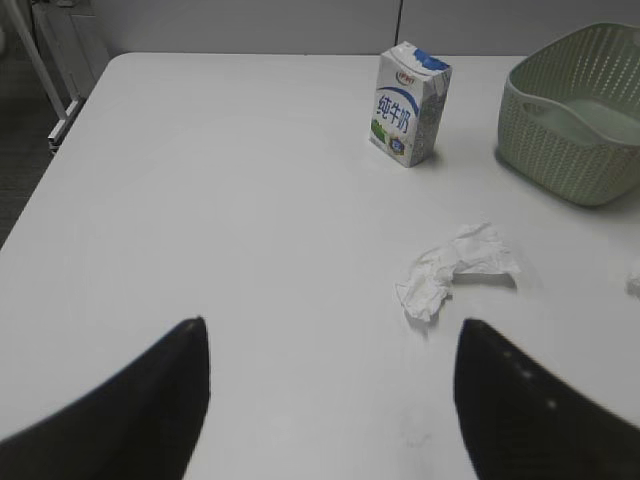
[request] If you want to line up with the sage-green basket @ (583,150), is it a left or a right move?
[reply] right
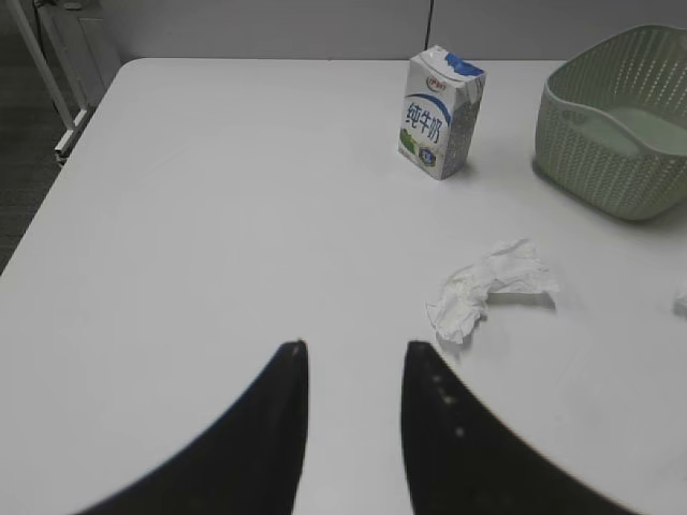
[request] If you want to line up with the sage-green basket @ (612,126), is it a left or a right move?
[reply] right
